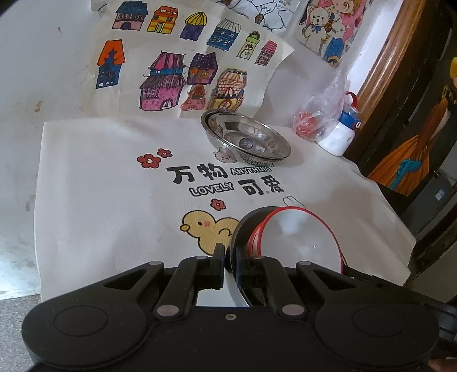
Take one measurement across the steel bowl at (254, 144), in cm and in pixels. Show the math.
Actual span ≈ 15.6 cm
Edges: (201, 120), (286, 157)
Apparent span = sqrt((286 - 201)^2 + (157 - 120)^2) = 93 px
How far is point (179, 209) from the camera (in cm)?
22.6
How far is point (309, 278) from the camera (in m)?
0.079
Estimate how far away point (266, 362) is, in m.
0.039
